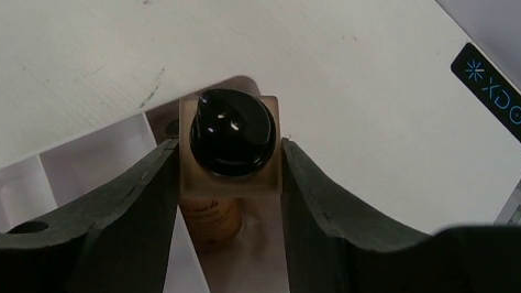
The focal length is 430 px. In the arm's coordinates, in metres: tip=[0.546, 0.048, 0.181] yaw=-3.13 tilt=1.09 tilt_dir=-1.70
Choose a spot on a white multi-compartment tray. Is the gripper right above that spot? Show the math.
White multi-compartment tray: pixel (236, 283)
Where the gripper would land: (229, 151)
Offset right in the picture: about 0.017 m
Offset up in the picture: about -0.056 m
Picture right, in the arm's axes = (cos(yaw), sin(yaw)) = (cos(-3.13), sin(-3.13)) = (-1.000, -0.012)
Picture up, in the arm's axes = (-sin(yaw), cos(yaw)) = (0.012, -1.000)
Move = offset right * picture right + offset up * picture up = 0.017 * (-1.000, -0.012) + (-0.056) * (0.012, -1.000) = (-0.018, 0.056) m
New position = tip + move = (0.546, 0.048) + (-0.018, 0.056) = (0.528, 0.104) m
Distance to move = sqrt((-0.018)^2 + 0.056^2) = 0.059 m
Lined up (within 0.02 m)? 0.059 >= 0.02, so no
